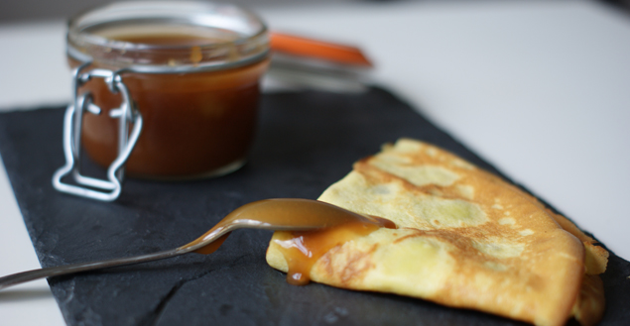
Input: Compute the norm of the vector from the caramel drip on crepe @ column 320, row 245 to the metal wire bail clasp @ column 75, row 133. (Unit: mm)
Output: 115
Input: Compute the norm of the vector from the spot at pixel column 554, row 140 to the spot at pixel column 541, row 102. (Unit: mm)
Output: 56
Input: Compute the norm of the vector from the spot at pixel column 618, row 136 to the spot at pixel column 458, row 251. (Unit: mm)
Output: 170
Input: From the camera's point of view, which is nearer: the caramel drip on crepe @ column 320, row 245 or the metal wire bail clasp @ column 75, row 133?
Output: caramel drip on crepe
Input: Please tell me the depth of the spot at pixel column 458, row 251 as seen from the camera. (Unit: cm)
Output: 26.8
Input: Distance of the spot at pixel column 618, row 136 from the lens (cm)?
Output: 40.2
